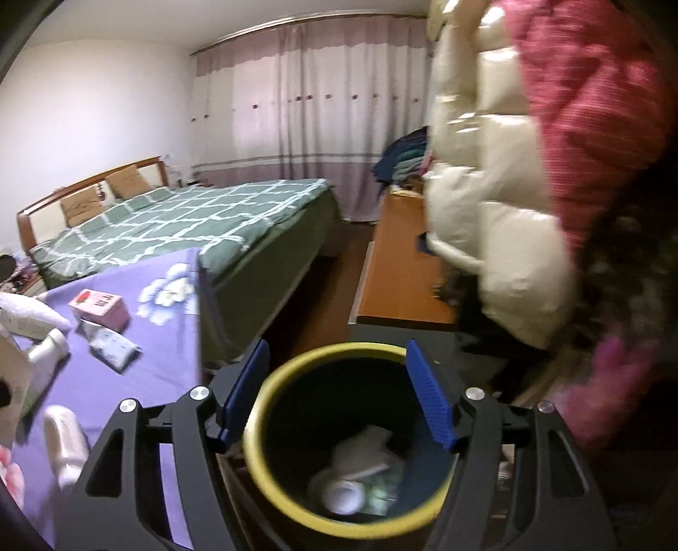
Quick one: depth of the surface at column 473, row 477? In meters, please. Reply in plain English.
Roughly 0.04 m from the viewpoint.
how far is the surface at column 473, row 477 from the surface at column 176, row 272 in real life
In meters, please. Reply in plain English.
Somewhere around 0.44 m.
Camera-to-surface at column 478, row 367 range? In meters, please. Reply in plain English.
Estimated at 0.52 m.
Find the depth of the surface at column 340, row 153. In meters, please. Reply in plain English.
Maybe 2.60 m.
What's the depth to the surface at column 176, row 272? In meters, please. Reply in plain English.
Its depth is about 0.36 m.
